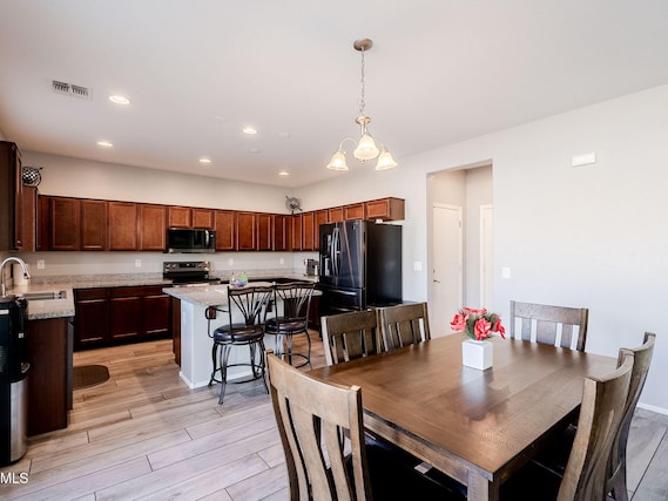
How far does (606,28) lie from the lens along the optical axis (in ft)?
7.16

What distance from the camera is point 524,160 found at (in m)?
3.72

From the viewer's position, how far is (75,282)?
192 inches

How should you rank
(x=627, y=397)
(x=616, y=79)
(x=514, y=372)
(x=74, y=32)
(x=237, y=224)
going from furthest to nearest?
(x=237, y=224) → (x=616, y=79) → (x=74, y=32) → (x=514, y=372) → (x=627, y=397)

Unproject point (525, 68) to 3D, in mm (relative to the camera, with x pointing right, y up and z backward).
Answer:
(1418, 1356, -2631)

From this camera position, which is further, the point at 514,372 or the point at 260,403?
the point at 260,403

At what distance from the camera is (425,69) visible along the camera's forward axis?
2613 millimetres

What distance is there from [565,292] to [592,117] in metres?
1.65

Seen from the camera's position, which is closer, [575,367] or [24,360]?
[575,367]

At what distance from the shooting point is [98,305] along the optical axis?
458cm

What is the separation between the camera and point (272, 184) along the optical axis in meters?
6.91

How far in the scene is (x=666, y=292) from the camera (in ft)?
9.59

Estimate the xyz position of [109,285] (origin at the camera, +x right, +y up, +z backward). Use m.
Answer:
(-3.15, -0.49, -4.69)

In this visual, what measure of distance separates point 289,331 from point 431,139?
110 inches

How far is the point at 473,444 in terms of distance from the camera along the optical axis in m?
1.08

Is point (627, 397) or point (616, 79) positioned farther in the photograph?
point (616, 79)

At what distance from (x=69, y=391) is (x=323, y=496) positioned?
2.76 metres

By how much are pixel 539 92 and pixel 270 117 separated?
96.1 inches

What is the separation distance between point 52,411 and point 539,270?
14.6 ft

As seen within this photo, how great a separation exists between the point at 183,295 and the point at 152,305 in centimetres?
194

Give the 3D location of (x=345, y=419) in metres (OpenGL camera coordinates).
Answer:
(0.03, -0.47, -0.95)

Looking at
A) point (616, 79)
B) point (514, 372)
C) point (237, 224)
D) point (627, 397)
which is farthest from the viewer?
point (237, 224)

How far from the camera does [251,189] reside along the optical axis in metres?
6.70
